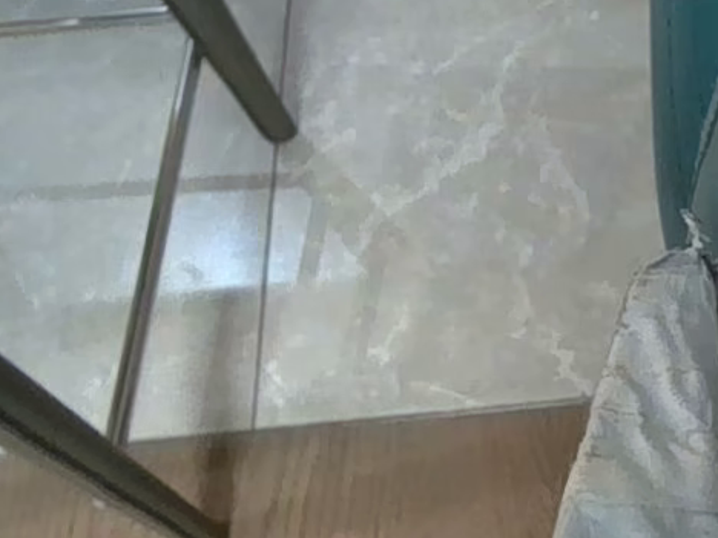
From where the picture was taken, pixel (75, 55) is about 118.8 centimetres away.
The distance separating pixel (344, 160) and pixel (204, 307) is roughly 20.0 centimetres.
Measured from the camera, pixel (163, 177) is 107.7 centimetres away.
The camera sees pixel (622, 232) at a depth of 92.9 centimetres.
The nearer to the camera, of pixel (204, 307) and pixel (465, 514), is pixel (465, 514).
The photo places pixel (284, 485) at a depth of 88.5 centimetres.
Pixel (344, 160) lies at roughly 104.3 centimetres from the camera.
